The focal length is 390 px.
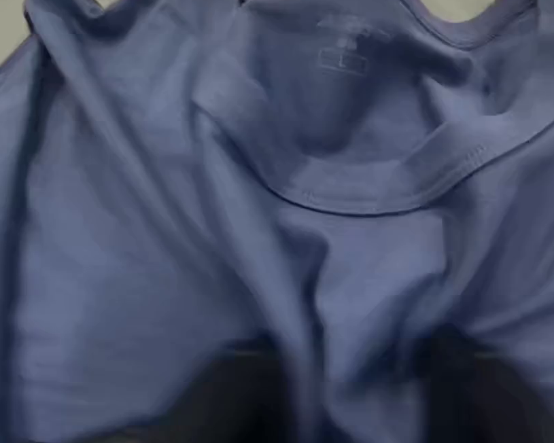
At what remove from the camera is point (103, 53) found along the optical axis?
20.9 centimetres

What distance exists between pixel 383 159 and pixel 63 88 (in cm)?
20.6

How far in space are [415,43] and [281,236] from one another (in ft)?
0.313

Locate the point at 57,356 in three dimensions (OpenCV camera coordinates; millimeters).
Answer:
(-106, 65, 162)

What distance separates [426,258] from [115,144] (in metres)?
0.149

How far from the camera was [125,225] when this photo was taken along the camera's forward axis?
0.175m

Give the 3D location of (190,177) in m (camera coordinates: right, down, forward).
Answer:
(-0.037, -0.018, 0.163)

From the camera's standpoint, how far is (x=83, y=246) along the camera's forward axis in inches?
7.05

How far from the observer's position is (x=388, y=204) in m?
0.139

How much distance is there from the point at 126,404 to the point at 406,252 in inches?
5.03

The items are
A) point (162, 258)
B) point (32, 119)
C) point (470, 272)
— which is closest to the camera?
point (470, 272)

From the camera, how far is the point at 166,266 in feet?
0.531

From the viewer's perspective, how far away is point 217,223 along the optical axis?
5.98 inches

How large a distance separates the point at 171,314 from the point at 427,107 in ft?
0.437

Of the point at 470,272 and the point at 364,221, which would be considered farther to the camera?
the point at 364,221

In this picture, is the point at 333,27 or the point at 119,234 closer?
the point at 333,27

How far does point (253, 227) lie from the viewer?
0.475 feet

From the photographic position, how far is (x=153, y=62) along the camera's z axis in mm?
185

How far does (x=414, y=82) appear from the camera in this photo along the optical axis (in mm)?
144

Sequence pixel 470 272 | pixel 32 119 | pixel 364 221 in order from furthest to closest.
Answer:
pixel 32 119 → pixel 364 221 → pixel 470 272

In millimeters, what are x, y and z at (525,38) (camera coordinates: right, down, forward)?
(104, -77, 127)

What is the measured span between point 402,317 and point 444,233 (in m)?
0.034

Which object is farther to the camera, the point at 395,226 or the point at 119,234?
the point at 119,234
